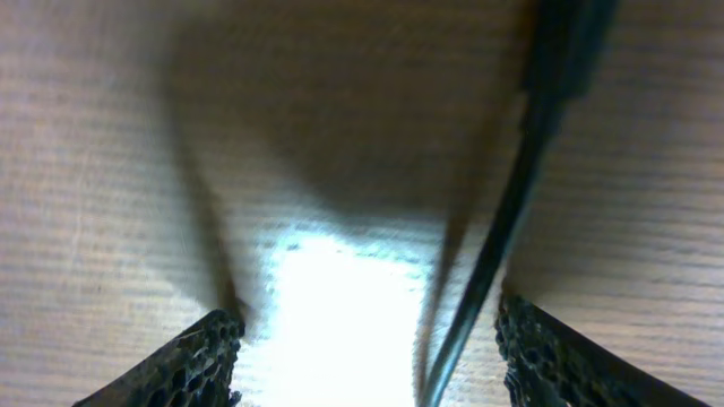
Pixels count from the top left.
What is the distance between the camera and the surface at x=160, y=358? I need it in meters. 0.068
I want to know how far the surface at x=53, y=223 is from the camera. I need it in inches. 3.3
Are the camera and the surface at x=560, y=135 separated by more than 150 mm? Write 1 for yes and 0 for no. 0
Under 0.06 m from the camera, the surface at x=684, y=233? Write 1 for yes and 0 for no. 0
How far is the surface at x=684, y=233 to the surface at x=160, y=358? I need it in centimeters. 11.5
